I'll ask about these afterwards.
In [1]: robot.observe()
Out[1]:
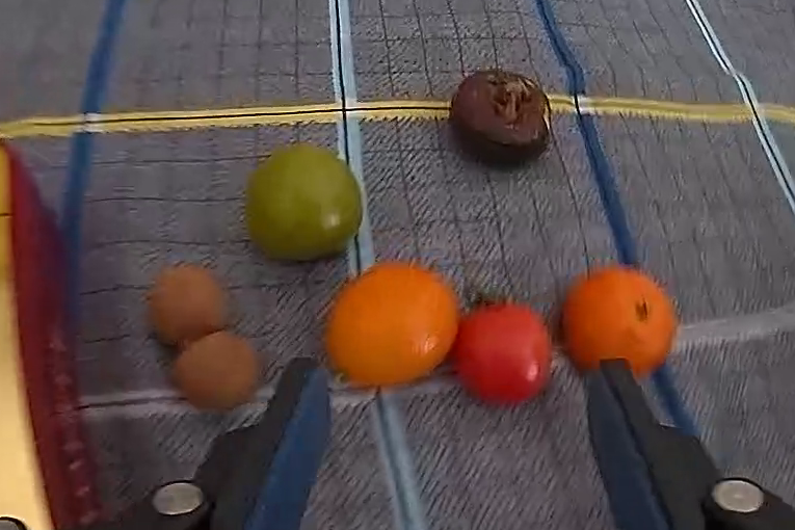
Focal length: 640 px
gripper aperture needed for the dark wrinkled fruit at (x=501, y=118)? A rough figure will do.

About 4 cm

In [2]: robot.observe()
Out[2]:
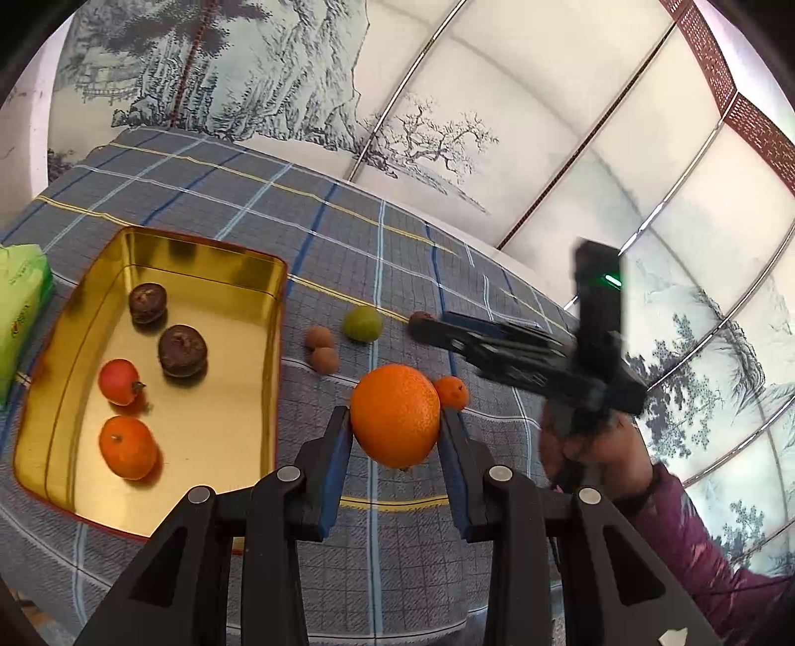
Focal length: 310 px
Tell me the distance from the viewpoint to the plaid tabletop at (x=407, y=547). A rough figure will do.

About 19 cm

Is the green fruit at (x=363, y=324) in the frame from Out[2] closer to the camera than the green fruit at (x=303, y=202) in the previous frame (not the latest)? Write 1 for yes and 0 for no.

0

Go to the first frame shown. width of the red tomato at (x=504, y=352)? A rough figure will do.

About 3 cm

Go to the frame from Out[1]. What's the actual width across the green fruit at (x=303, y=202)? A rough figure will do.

About 4 cm

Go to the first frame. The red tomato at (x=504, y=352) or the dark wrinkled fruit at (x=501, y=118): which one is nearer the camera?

The red tomato

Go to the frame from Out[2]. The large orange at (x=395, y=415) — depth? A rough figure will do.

About 10 cm

